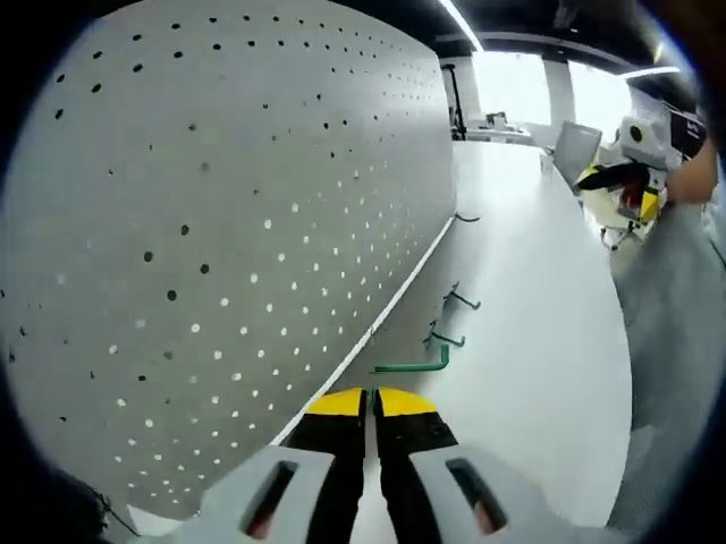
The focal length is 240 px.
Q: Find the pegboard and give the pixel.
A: (227, 227)
